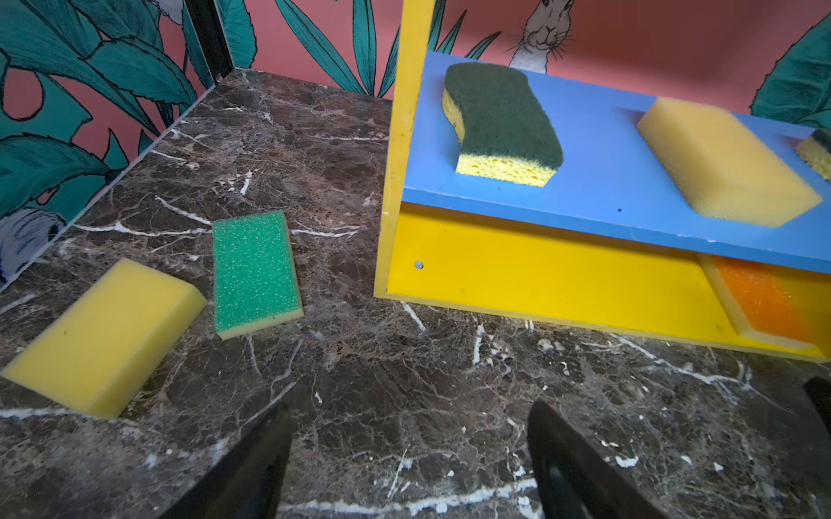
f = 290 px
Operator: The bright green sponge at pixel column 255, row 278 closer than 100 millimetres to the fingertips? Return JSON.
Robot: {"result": false}
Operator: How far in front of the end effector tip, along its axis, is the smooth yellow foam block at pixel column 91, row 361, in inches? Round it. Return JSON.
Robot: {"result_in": 4}
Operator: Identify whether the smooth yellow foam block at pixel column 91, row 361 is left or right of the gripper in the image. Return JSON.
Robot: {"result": "left"}
